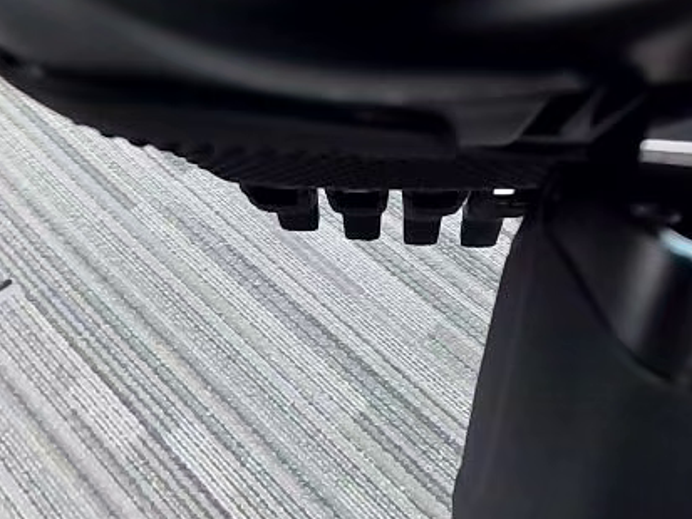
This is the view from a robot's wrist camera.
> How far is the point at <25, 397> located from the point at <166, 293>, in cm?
13.8cm
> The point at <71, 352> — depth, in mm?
468mm
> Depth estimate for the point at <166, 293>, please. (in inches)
19.4in
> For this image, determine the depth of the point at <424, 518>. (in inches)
15.2in
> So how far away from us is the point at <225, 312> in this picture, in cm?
48.0cm
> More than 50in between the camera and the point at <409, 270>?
Nope
